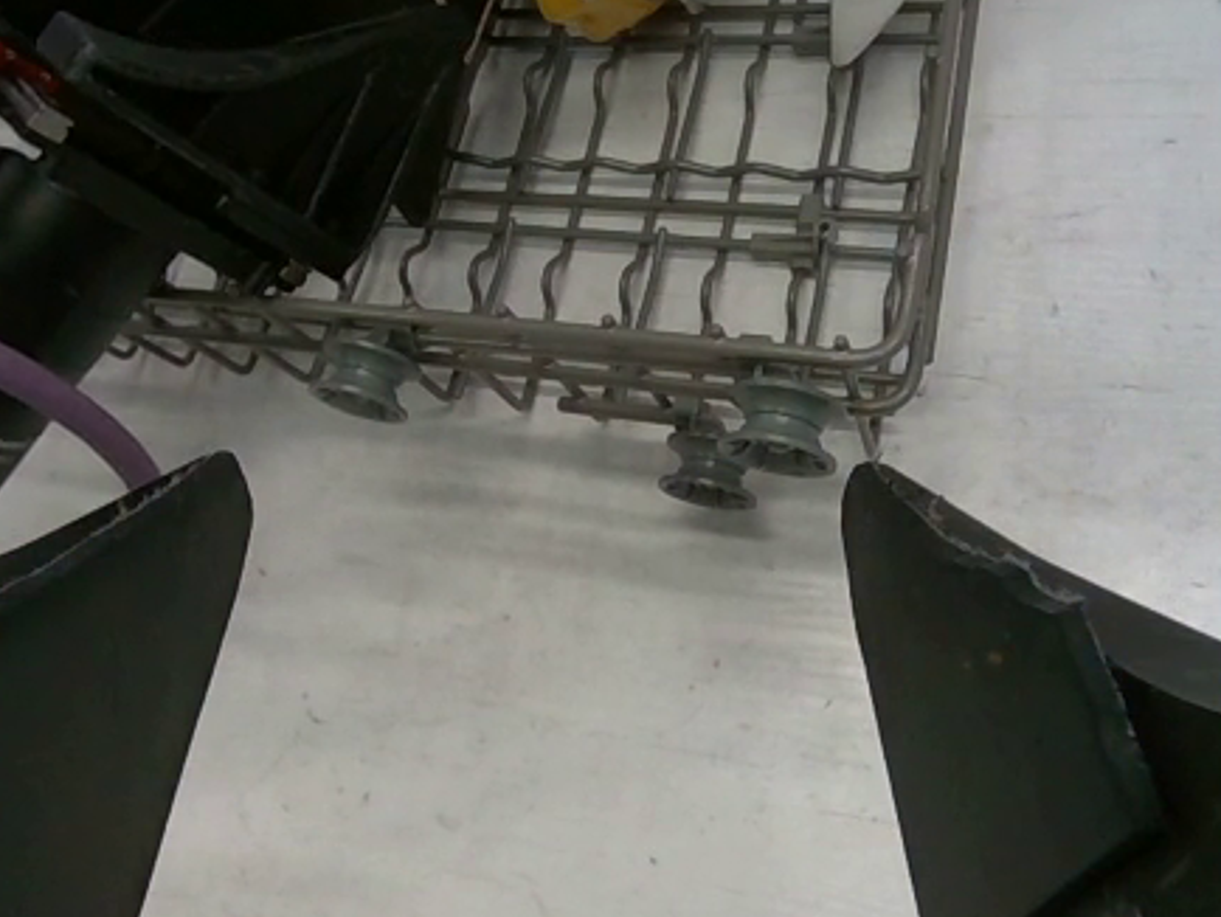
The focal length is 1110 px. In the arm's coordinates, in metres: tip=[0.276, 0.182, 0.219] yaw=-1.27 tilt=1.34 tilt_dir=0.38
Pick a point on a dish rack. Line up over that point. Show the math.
Dish rack: at (685, 237)
Spot straight below the gripper: (793, 706)
Gap right in the picture ≈ -0.024 m
Gap up in the picture ≈ 0.157 m
Picture right, in the arm's axes = (cos(yaw), sin(yaw)) = (cos(-1.27), sin(-1.27)) = (0.296, -0.955)
Picture up, in the arm's axes = (-sin(yaw), cos(yaw)) = (0.955, 0.296)
Move = gap right × picture right + gap up × picture up = -0.024 × (0.296, -0.955) + 0.157 × (0.955, 0.296) = (0.143, 0.069) m
Target = tip + move = (0.276, 0.182) + (0.143, 0.069) = (0.419, 0.251) m
Length of the move = √(0.143² + 0.069²) = 0.159 m
Lined up before the move (within 0.02 m)? 0.159 ≥ 0.02, so no
